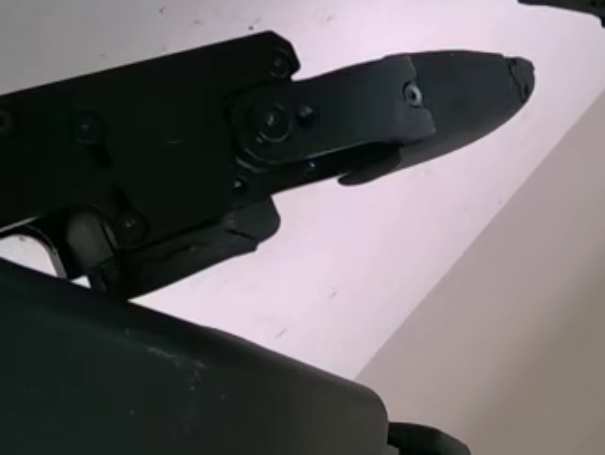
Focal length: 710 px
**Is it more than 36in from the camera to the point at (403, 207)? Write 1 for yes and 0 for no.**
0

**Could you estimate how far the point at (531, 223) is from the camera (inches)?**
27.4

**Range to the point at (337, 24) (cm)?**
32.5

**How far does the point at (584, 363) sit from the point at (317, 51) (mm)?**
504

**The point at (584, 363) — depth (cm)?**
69.4

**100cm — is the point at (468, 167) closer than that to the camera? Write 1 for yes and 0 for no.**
1

